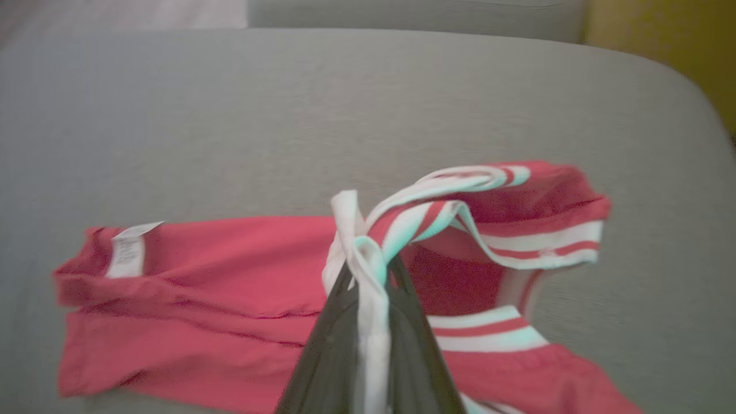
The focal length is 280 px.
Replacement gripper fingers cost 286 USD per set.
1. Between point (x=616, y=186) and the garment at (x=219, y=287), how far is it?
About 348 mm.
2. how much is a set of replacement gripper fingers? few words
286 USD per set
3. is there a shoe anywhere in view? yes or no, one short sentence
No, there's no shoe in view.
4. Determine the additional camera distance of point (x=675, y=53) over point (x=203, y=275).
About 121 mm.
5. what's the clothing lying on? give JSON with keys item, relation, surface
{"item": "red garment with striped trim", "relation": "on", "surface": "grey surface"}
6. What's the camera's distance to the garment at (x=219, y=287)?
About 226 mm.
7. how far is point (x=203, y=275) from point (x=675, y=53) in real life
About 614 mm.
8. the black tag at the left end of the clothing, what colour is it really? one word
White
